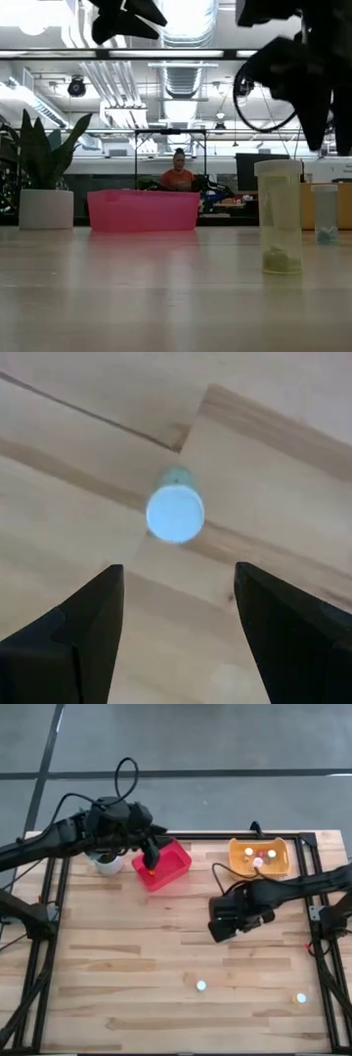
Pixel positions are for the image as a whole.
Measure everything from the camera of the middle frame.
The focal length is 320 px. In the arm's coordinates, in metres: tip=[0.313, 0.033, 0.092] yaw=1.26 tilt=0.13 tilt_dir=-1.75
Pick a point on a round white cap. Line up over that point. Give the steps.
Round white cap: pixel (175, 514)
Going straight down, the gripper lands at: (190, 539)
Offset right in the picture ≈ -0.007 m
Offset up in the picture ≈ 0.010 m
Picture right, in the arm's axes = (cos(yaw), sin(yaw)) = (cos(1.26), sin(1.26)) = (0.306, 0.952)
Picture up, in the arm's axes = (-sin(yaw), cos(yaw)) = (-0.952, 0.306)
Move = offset right × picture right + offset up × picture up = -0.007 × (0.306, 0.952) + 0.010 × (-0.952, 0.306) = (-0.012, -0.004) m
Target = tip + move = (0.313, 0.033) + (-0.012, -0.004) = (0.301, 0.029) m
Length of the move = √((-0.012)² + (-0.004)²) = 0.013 m
Lined up to begin with (within 0.02 m)? 0.013 < 0.02, so yes
